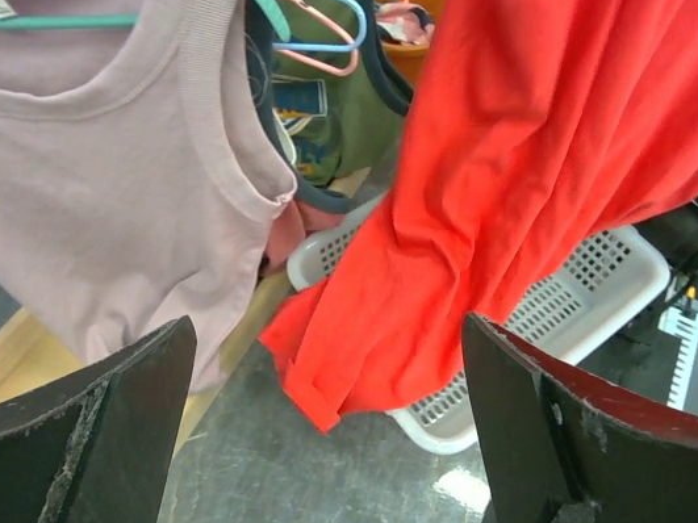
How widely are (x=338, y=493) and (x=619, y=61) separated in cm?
44.7

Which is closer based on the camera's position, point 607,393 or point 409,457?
point 607,393

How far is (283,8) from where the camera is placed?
48.7 centimetres

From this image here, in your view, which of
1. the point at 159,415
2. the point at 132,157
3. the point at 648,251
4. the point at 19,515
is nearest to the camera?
the point at 19,515

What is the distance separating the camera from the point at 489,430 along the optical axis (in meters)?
0.123

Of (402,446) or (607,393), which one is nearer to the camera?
(607,393)

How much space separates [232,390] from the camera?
57.4cm

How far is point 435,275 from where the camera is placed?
16.19 inches

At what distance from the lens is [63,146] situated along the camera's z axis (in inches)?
13.40

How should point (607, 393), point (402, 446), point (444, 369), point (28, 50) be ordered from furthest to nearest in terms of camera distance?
point (402, 446) > point (444, 369) > point (28, 50) > point (607, 393)

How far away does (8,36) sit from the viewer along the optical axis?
301mm

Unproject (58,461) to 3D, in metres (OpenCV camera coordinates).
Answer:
(-0.044, 0.030, 0.075)

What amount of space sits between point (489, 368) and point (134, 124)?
0.292 metres

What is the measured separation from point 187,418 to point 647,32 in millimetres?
508

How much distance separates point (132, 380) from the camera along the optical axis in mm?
102

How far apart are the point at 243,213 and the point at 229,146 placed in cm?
6.2

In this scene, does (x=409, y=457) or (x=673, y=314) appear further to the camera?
(x=673, y=314)

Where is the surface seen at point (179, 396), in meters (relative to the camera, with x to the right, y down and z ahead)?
(-0.045, 0.035, 0.133)

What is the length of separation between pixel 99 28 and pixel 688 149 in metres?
0.392

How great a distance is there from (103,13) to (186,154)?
9.8 centimetres

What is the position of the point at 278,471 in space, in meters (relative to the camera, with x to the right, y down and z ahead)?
(-0.074, 0.218, 0.530)

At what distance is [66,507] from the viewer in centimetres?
7.7

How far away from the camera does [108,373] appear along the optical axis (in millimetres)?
98
